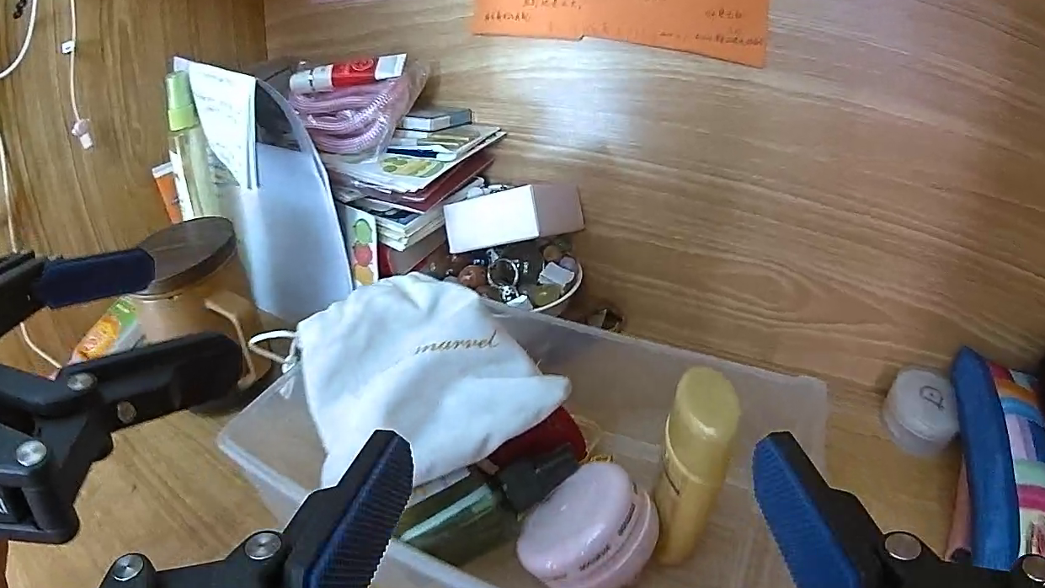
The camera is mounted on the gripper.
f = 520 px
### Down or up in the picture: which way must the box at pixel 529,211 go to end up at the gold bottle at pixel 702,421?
down

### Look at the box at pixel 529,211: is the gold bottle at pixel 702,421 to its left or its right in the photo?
right

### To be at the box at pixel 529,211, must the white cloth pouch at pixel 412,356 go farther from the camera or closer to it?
farther

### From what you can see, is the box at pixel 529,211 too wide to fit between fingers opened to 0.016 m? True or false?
true

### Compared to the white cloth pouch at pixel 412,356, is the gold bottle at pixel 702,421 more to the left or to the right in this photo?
right

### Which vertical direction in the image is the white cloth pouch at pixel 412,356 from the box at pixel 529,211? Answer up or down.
down

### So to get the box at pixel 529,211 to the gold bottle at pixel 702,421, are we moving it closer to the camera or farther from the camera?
closer

